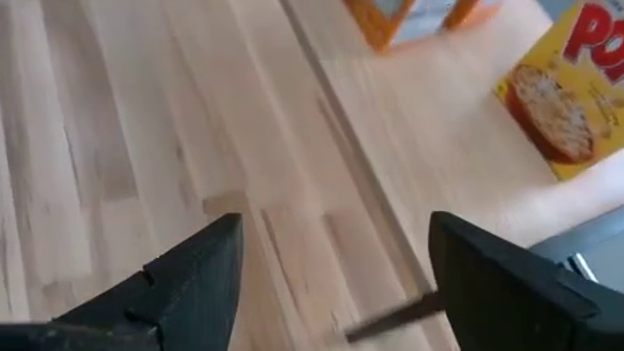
Pick the nearer of point <236, 109> and point <472, 207>.
Point <472, 207>
How much is the distance from point <482, 122> to point <472, 207>?
6 cm
distance from camera to point <425, 288>?
22 cm
Okay, point <482, 122> versus point <240, 88>: which one's closer to the camera?
Point <482, 122>
What distance separates point <368, 36> from the camera?
28 cm
Between point <425, 288> and point <368, 36>, how far is it?
15 cm
How far off is point <546, 218> from whoever took this picture?
25 cm
How distant is point <240, 88> from point <546, 218>?
28 cm
